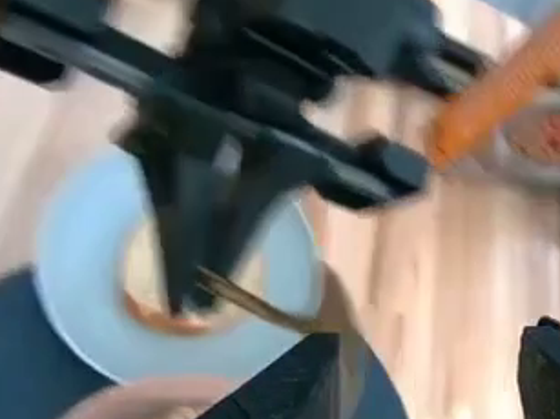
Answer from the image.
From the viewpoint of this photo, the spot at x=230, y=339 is 44 cm away.
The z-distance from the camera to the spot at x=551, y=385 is 8 cm.
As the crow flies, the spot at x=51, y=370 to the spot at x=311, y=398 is 37 cm.
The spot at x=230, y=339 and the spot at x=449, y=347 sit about 21 cm from each other.
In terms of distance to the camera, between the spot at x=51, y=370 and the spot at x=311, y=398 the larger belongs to the spot at x=51, y=370.
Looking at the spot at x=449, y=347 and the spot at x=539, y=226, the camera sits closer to the spot at x=449, y=347.
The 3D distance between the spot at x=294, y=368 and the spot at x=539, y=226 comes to 60 cm.
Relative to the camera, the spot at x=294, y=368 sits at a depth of 8 cm.
